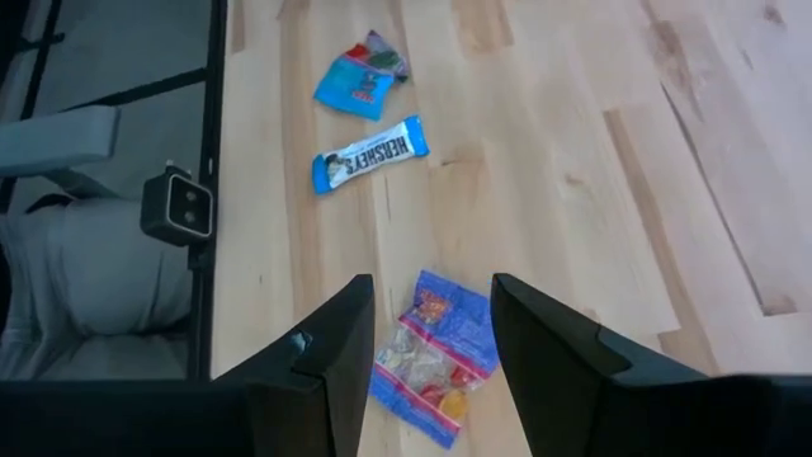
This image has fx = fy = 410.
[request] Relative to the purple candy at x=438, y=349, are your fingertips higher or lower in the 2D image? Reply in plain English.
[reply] The fingertips are higher in the 2D image.
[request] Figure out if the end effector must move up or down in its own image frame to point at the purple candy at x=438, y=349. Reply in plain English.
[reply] For the fingers to point right at the purple candy at x=438, y=349, the wrist-cam view says move down.
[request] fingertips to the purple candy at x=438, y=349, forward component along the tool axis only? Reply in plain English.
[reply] Ignoring sideways offset, the purple candy at x=438, y=349 is ahead of the fingertips along the approach axis by 12.2 cm.
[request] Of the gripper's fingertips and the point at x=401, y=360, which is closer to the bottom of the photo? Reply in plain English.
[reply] The point at x=401, y=360 is closer to the bottom edge than the gripper's fingertips.
